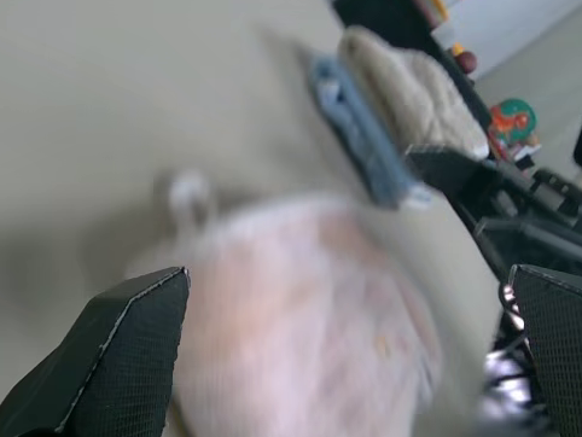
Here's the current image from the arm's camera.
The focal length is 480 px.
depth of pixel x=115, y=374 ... 7 centimeters
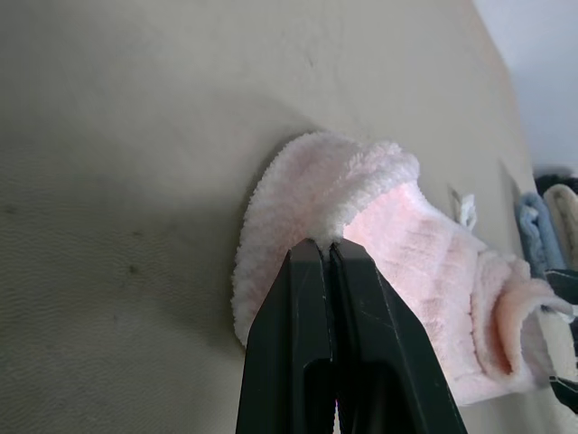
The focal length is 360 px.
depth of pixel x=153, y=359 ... 8 centimeters
